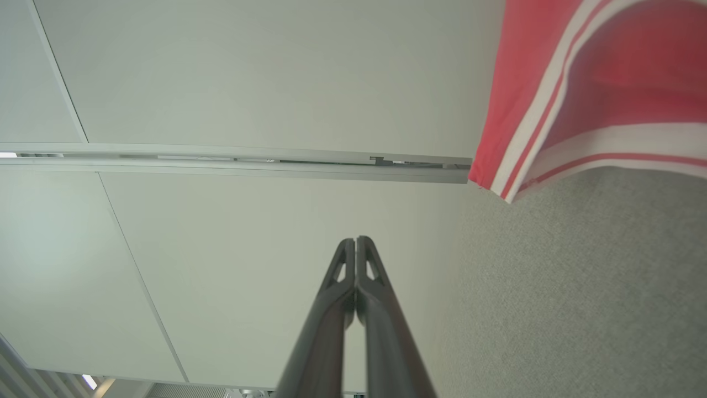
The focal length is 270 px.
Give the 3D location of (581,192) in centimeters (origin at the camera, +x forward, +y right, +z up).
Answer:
(17.5, 15.0, 1.8)

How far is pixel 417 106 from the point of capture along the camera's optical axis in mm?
631

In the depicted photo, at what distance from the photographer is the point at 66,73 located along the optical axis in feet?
2.170

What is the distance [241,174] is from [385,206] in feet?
1.343

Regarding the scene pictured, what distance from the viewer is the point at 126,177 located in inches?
30.92

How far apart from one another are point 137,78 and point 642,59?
0.906 m

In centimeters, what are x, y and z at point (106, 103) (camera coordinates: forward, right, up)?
(69.1, -65.4, 31.0)

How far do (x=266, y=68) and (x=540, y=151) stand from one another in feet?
2.100

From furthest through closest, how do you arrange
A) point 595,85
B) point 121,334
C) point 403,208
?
point 121,334, point 403,208, point 595,85

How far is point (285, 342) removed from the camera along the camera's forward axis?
105.8cm

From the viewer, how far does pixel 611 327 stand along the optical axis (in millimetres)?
149

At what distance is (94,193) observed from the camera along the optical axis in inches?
32.26

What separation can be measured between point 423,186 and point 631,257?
58.7 centimetres

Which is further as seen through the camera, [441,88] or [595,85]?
[441,88]

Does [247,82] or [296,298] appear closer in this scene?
[247,82]

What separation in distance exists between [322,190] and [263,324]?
60.3cm

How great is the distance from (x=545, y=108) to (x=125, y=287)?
1313mm

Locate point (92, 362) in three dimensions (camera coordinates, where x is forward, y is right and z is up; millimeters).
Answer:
(1247, -1261, -687)

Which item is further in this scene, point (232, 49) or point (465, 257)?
point (232, 49)

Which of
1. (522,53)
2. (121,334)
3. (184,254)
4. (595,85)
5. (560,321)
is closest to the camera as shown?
(595,85)

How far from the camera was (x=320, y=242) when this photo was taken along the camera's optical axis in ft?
2.726

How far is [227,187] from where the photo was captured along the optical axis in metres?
0.774

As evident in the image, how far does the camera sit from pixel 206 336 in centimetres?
108.1
